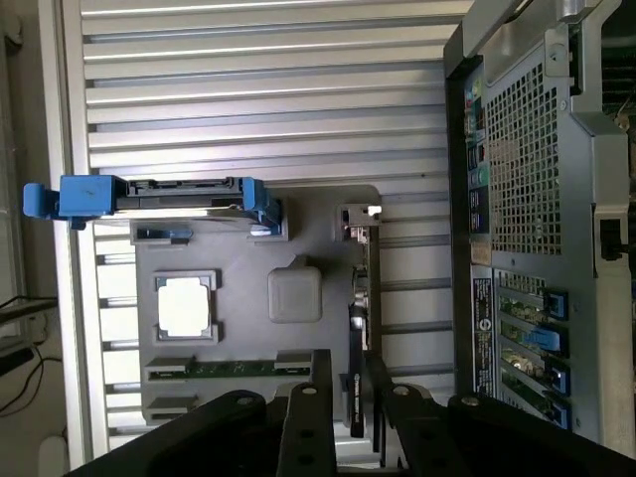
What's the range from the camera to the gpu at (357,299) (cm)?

28.1 cm or so.

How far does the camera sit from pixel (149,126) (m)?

Close to 0.356 m.

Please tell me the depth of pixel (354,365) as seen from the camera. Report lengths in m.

0.274 m, roughly.

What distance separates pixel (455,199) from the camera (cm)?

Somewhere near 33.6 cm.

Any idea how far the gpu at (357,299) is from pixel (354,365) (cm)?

My estimate is 4.6 cm.

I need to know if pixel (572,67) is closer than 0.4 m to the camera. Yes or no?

Yes

